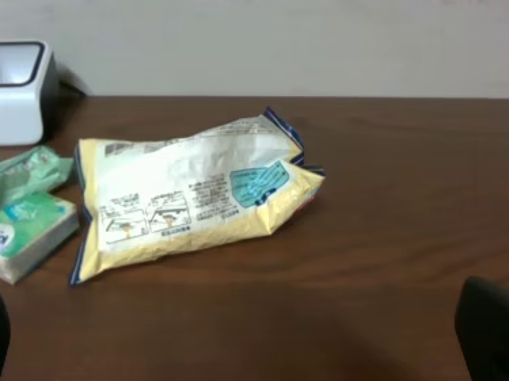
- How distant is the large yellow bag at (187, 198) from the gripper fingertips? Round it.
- 9 in.
